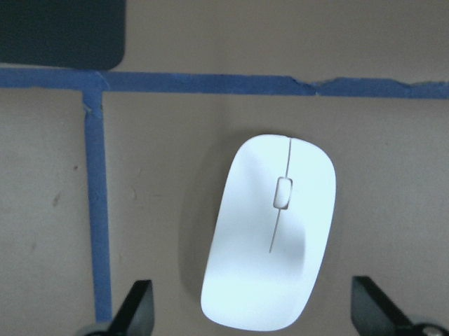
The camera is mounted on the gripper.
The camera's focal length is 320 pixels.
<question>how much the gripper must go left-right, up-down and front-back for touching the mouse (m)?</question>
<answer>right: 0.013, up: 0.038 and forward: 0.002</answer>
